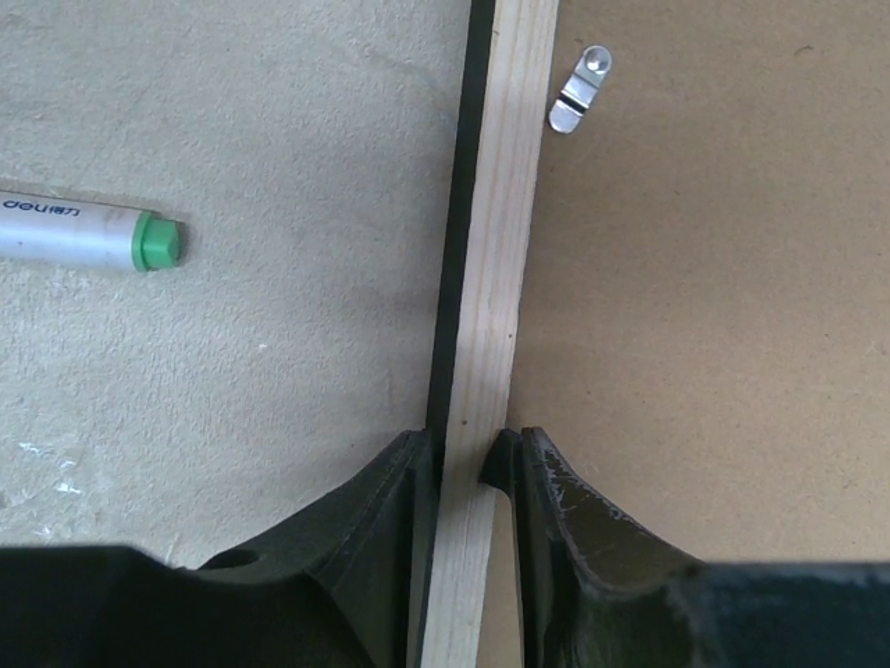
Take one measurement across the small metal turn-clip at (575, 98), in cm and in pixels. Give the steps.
Actual size ≈ 2.6 cm
Edges: (556, 132), (604, 47)
Size in pixels = √((604 − 556)² + (132 − 47)²) = 98 px
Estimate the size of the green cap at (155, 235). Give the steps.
Actual size ≈ 1.1 cm
Edges: (155, 215), (155, 269)
Size in pixels = 269 − 215 = 54 px
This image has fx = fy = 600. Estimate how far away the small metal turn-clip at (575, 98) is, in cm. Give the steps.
Distance = focal length × actual size ÷ size in pixels = 600 × 2.6 ÷ 98 = 15.9 cm
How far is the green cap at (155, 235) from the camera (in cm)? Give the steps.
Distance = focal length × actual size ÷ size in pixels = 600 × 1.1 ÷ 54 = 12.2 cm
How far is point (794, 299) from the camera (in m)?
0.20
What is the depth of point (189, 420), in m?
0.14
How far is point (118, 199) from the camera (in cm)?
12.8
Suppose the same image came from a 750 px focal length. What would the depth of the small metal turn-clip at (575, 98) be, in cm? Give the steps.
Distance = focal length × actual size ÷ size in pixels = 750 × 2.6 ÷ 98 = 19.9 cm
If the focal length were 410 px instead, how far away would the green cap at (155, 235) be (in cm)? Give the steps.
Distance = focal length × actual size ÷ size in pixels = 410 × 1.1 ÷ 54 = 8.4 cm
